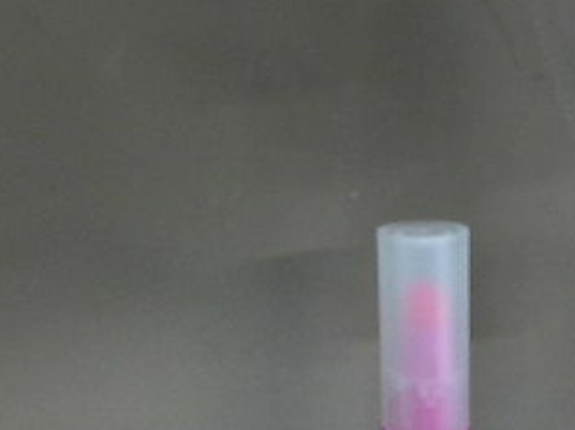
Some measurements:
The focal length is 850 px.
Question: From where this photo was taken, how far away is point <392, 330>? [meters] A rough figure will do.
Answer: 0.14 m

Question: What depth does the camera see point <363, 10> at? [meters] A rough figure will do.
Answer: 0.16 m

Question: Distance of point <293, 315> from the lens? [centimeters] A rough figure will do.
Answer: 17 cm

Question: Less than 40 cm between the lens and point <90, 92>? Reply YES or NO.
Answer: YES

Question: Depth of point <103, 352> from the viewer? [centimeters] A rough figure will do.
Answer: 18 cm

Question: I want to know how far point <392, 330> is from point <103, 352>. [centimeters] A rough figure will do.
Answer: 7 cm

